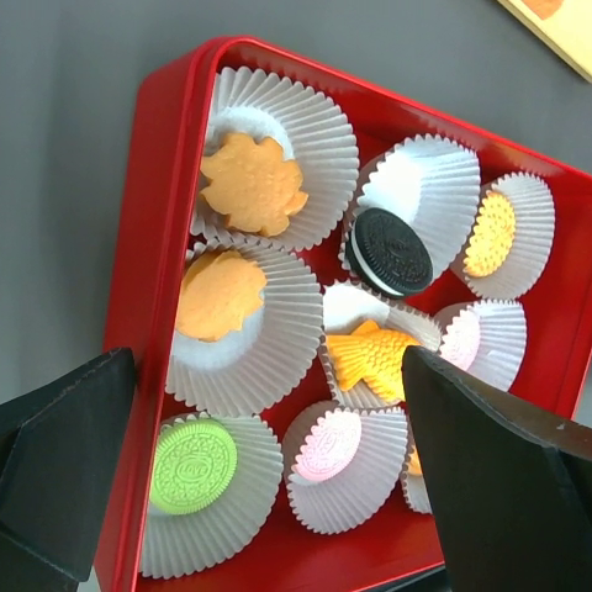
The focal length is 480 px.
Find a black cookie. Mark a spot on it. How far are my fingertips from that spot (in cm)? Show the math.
Where the fingertips would meet: pixel (267, 359), depth ≈ 14.9 cm
Black cookie: pixel (387, 255), depth ≈ 22.0 cm
Ahead = object depth − fingertip depth = 22.0 − 14.9 = 7.1 cm
Right of the fingertips ≈ 5.6 cm
Down from the fingertips ≈ -3.8 cm
Total distance = √(ahead² + right² + down²) = √(7.1² + 5.6² + (-3.8)²) = 9.8 cm
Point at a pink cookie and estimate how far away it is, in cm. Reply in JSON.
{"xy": [329, 447], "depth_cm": 25.1}
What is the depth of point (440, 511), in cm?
11.3
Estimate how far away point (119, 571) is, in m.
0.158
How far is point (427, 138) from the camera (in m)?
0.209
